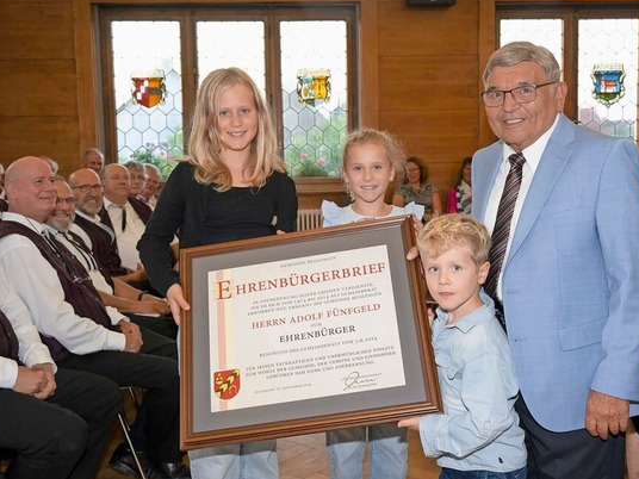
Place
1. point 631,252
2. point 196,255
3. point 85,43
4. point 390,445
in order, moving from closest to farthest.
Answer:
point 631,252, point 196,255, point 390,445, point 85,43

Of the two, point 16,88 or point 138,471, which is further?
point 16,88

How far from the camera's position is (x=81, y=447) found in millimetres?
2748

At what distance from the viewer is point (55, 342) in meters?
3.29

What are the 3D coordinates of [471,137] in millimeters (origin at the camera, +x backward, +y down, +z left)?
(-8761, -1221, -1821)

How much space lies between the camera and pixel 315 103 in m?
8.87

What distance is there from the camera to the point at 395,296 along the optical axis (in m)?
1.87

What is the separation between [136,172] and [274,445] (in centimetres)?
493

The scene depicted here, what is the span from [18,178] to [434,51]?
6159 millimetres

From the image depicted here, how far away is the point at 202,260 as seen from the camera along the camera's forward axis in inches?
79.6

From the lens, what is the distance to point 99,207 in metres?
5.15

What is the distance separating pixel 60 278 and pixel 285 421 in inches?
74.6

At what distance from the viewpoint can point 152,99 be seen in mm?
8765

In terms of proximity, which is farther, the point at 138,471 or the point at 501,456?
the point at 138,471

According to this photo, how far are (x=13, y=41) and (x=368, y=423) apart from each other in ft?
26.4

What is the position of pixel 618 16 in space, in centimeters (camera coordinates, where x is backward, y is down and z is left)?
(-905, -279, -372)

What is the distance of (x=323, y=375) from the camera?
5.99ft

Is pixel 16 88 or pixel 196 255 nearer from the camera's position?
pixel 196 255

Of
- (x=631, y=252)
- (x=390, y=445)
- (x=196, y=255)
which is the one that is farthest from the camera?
(x=390, y=445)

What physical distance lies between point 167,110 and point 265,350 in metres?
7.41

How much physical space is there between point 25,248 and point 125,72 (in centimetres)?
598

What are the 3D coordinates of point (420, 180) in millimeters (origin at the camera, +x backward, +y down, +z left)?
(-8425, -678, -1158)

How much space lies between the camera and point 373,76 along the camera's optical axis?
855cm
